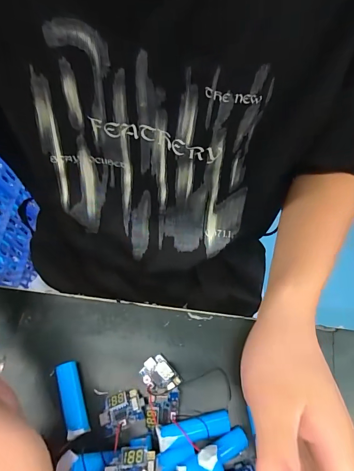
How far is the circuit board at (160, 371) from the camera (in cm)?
24.3
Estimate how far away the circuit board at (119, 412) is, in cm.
23.0
